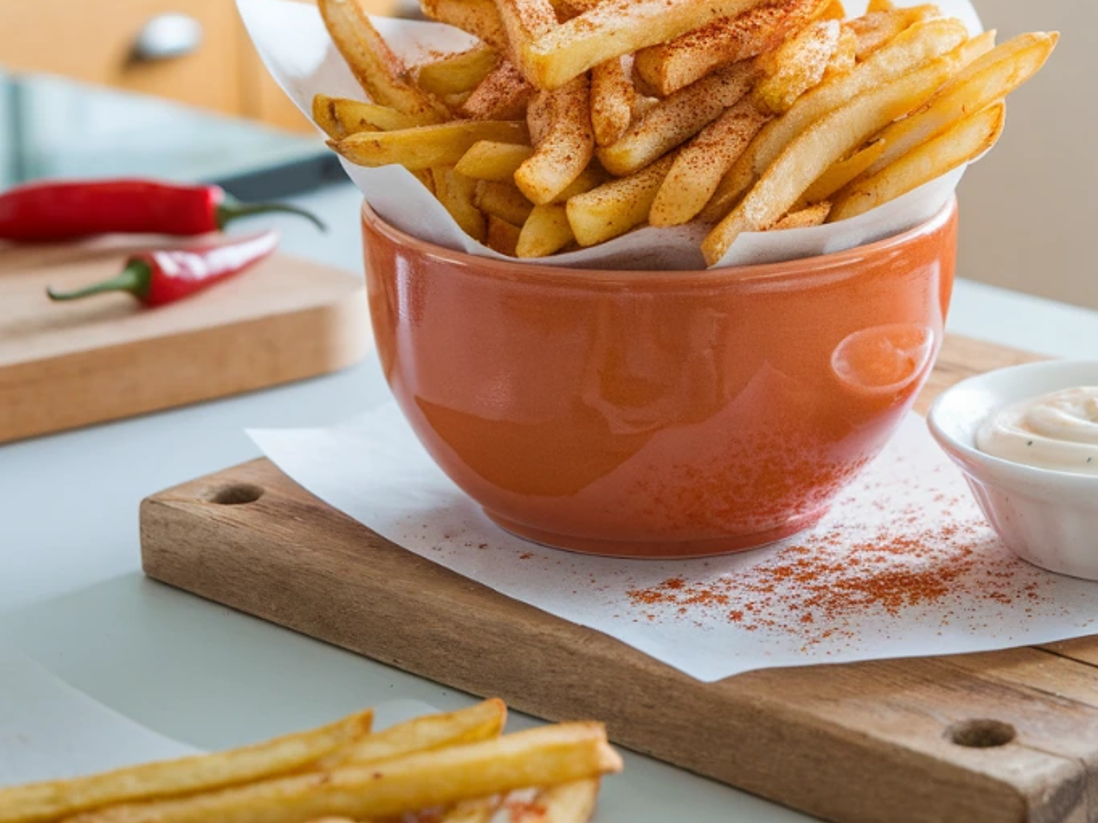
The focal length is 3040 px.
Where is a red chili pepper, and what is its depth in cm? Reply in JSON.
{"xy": [181, 269], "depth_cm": 83.1}
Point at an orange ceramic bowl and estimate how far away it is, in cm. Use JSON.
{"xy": [657, 385], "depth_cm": 65.0}
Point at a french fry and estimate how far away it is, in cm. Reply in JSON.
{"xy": [704, 0], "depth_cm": 65.1}
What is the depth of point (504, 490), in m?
0.672
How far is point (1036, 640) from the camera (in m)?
0.630
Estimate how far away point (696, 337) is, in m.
0.647
